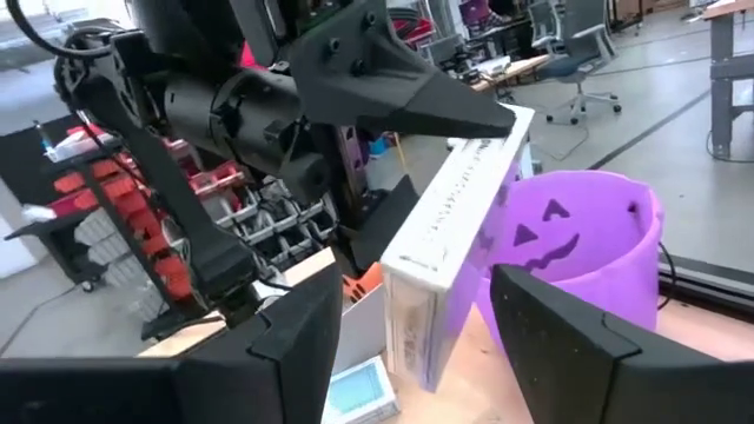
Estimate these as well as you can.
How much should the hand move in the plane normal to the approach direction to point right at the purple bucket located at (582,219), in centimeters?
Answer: 20.5 cm to the right, 9.1 cm down
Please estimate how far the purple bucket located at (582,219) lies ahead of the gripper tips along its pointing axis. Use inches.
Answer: about 11.0 in
